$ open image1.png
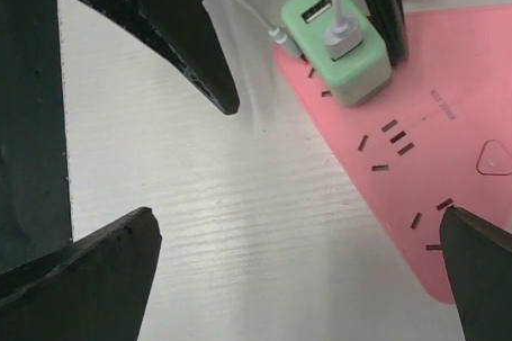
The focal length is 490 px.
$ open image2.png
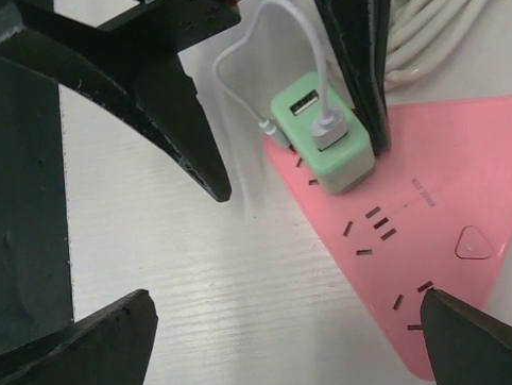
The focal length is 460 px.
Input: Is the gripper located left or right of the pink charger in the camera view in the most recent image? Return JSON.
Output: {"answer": "left"}
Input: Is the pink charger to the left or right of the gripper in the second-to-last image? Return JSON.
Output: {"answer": "right"}
